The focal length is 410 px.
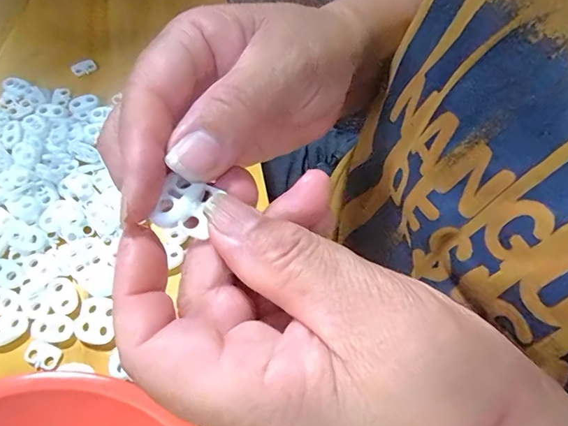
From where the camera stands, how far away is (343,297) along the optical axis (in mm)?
108

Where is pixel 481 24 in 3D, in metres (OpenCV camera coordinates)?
(0.082, -0.079, 0.178)

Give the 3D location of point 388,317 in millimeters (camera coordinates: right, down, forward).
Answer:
(26, 26, 104)

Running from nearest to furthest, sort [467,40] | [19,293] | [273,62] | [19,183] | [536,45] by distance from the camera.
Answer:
[273,62] < [536,45] < [467,40] < [19,293] < [19,183]

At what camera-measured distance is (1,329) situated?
0.717 feet

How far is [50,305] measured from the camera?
228mm

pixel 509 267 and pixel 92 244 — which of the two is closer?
pixel 509 267

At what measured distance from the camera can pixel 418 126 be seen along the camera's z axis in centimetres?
20.4

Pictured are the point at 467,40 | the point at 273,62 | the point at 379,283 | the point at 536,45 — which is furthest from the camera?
the point at 467,40

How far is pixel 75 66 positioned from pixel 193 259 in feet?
0.85

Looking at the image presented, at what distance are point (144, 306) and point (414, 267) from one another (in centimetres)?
13.2

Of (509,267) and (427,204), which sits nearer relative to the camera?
(509,267)

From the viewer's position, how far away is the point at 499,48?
0.560 feet

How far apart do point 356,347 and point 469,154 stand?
11.6 centimetres

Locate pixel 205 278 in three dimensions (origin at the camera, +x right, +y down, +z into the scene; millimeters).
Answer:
(-24, 20, 125)

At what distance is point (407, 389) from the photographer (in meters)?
0.10

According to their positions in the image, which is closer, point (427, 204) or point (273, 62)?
point (273, 62)

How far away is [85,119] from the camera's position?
0.29 metres

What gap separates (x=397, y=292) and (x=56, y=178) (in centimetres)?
24.0

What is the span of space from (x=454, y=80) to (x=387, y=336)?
129mm

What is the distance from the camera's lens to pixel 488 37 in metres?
0.17

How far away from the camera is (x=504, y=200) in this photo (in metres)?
0.17
